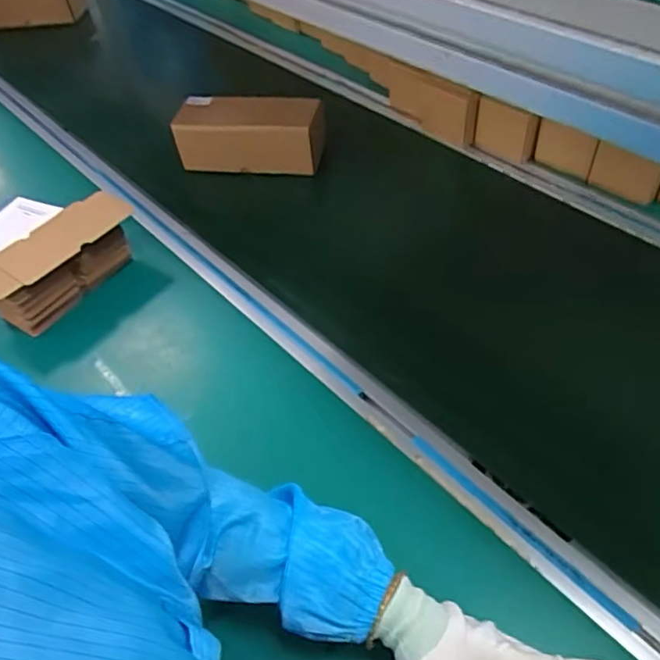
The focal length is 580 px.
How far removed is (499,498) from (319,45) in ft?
3.228

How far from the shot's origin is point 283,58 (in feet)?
4.083

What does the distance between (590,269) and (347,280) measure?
0.381 m

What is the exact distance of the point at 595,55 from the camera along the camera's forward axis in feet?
0.899

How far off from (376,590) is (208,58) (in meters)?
1.491

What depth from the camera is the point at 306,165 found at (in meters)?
0.937

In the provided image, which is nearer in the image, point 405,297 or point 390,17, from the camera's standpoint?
point 390,17

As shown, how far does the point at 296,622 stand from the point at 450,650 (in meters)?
0.105

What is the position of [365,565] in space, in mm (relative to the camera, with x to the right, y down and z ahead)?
(25, 167, 397)

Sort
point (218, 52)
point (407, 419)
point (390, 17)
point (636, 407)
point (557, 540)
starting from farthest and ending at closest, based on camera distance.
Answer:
point (218, 52) > point (636, 407) > point (407, 419) > point (557, 540) > point (390, 17)

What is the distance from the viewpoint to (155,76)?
1731 millimetres

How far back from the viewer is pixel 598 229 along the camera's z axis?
80.3cm

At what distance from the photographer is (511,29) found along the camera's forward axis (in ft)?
0.991

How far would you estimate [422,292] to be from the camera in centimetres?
96.4

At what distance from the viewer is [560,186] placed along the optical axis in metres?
0.875

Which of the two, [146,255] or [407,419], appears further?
[146,255]

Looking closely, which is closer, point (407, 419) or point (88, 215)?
point (407, 419)

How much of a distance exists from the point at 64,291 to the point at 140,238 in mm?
151

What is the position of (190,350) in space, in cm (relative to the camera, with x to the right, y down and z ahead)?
(-18.0, 2.7, 74.6)

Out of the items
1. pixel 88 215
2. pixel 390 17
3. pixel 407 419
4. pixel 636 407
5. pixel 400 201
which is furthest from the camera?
pixel 400 201

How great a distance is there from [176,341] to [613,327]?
613mm

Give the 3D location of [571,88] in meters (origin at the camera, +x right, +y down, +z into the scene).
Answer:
(0.118, -0.117, 0.294)

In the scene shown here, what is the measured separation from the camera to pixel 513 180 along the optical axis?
90.3cm
